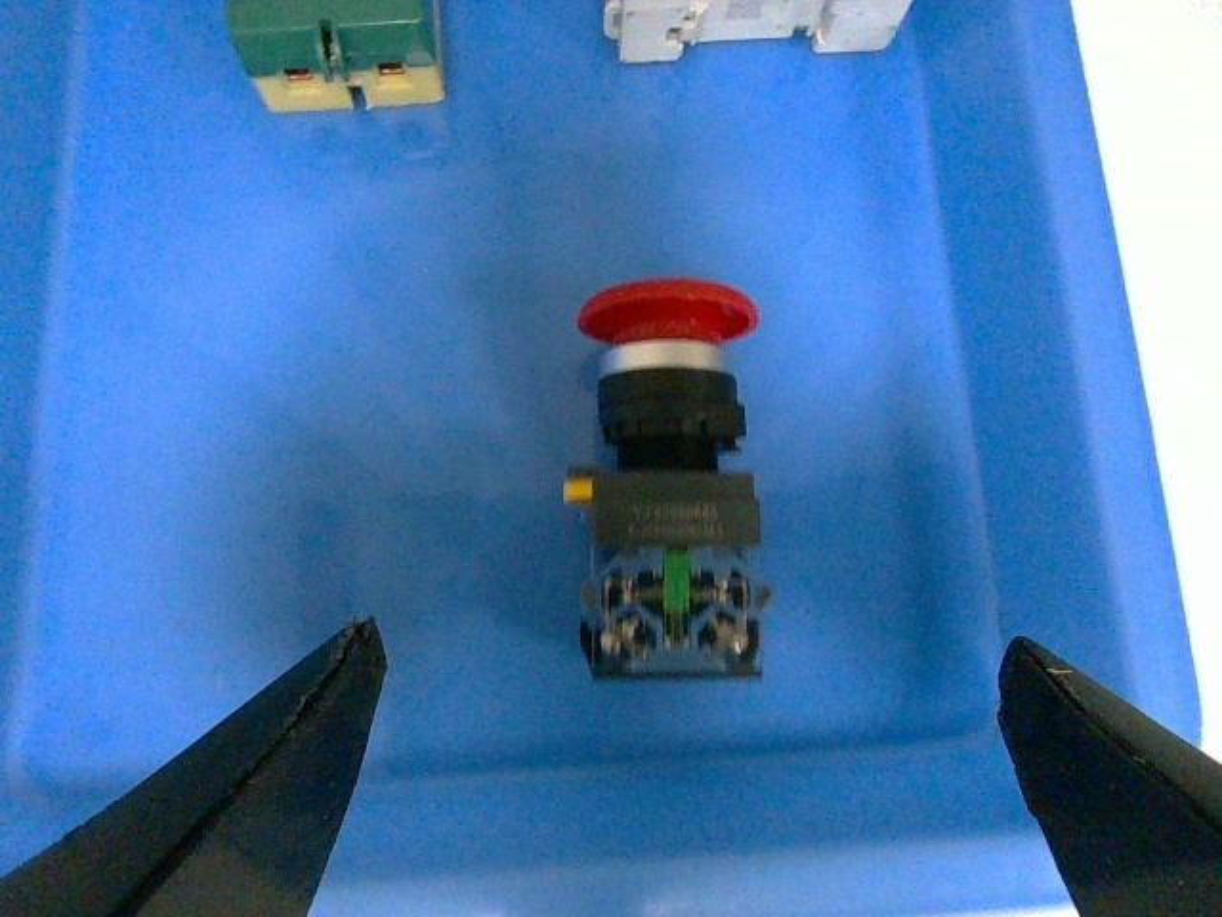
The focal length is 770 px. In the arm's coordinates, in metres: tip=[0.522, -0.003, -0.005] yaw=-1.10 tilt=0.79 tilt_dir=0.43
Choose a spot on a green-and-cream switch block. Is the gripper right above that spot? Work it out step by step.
Green-and-cream switch block: at (337, 41)
Spot straight below the gripper: (646, 643)
Error right in the picture: about -0.069 m
Error up in the picture: about 0.128 m
Picture right, in the arm's axes = (cos(yaw), sin(yaw)) = (cos(-1.10), sin(-1.10)) = (0.454, -0.891)
Picture up, in the arm's axes = (-sin(yaw), cos(yaw)) = (0.891, 0.454)
Move = error right * picture right + error up * picture up = -0.069 * (0.454, -0.891) + 0.128 * (0.891, 0.454) = (0.083, 0.120) m
Goal = tip + move = (0.522, -0.003) + (0.083, 0.120) = (0.605, 0.117) m
Length of the move = sqrt(0.083^2 + 0.120^2) = 0.146 m
Lined up (within 0.02 m)? 0.146 >= 0.02, so no
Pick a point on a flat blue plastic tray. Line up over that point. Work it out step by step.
Flat blue plastic tray: at (193, 478)
Spot straight below the gripper: (646, 643)
Error right in the picture: about -0.102 m
Error up in the picture: about 0.036 m
Picture right, in the arm's axes = (cos(yaw), sin(yaw)) = (cos(-1.10), sin(-1.10)) = (0.454, -0.891)
Picture up, in the arm's axes = (-sin(yaw), cos(yaw)) = (0.891, 0.454)
Move = error right * picture right + error up * picture up = -0.102 * (0.454, -0.891) + 0.036 * (0.891, 0.454) = (-0.014, 0.107) m
Goal = tip + move = (0.522, -0.003) + (-0.014, 0.107) = (0.508, 0.104) m
Length of the move = sqrt((-0.014)^2 + 0.107^2) = 0.108 m
Lined up already (within 0.02 m)? 0.108 >= 0.02, so no
